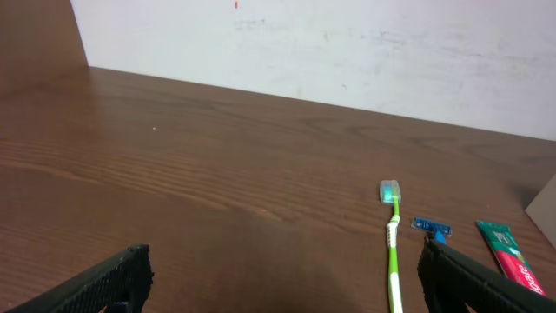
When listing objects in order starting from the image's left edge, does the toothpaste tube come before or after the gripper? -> After
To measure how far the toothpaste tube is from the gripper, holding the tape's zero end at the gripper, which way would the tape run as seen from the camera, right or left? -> Right
